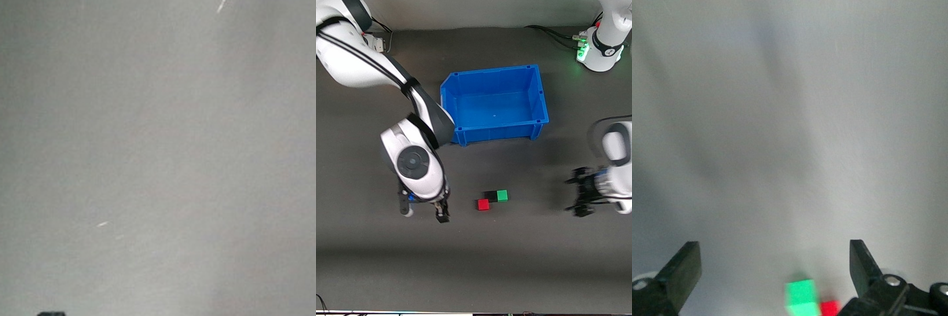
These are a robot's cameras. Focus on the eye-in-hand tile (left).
Prompt: How distant is the surface at <6, 39> from the surface at <290, 199>?
Response: About 19.0 centimeters.

Prompt: What is the depth value of the surface at <17, 199>?
Response: About 33.7 centimeters.

Prompt: Measure the straight-line distance from the surface at <17, 199> to the surface at <41, 132>.
Response: About 4.4 centimeters.

Prompt: How far into the scene is the surface at <32, 224>, counting from the camera?
Response: About 33.8 centimeters.

